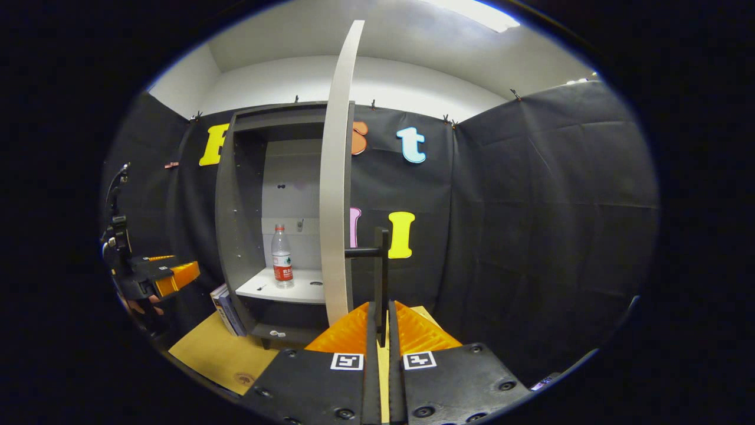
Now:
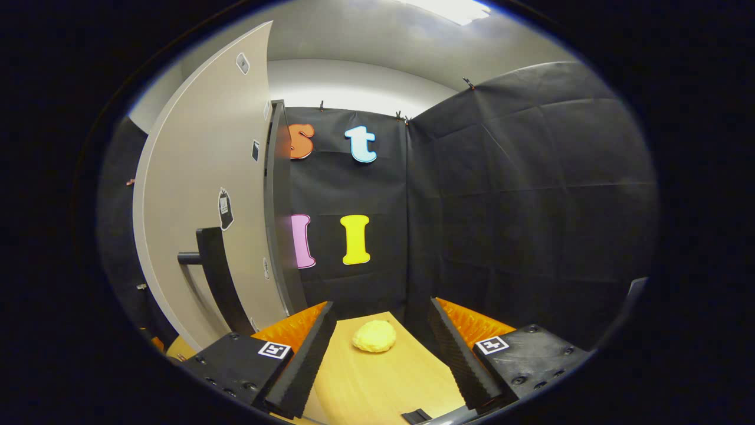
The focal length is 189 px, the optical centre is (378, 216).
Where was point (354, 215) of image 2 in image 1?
[402, 212]
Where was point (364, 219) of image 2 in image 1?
[410, 217]
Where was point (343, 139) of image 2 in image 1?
[395, 138]
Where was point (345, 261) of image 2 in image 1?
[389, 255]
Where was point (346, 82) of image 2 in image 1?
[395, 82]
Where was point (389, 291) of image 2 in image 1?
[424, 287]
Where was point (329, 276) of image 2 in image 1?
[373, 268]
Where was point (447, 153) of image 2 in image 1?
[493, 161]
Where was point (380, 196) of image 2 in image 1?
[427, 196]
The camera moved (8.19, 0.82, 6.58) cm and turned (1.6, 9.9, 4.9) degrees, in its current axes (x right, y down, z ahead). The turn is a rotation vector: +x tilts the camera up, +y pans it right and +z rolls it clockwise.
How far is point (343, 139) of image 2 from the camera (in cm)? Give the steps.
In image 1: (395, 138)
Lens distortion: too large to triangulate
Depth ≈ 106.9 cm
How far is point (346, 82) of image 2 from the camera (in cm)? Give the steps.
In image 1: (395, 82)
Lens distortion: too large to triangulate
Depth ≈ 112.4 cm
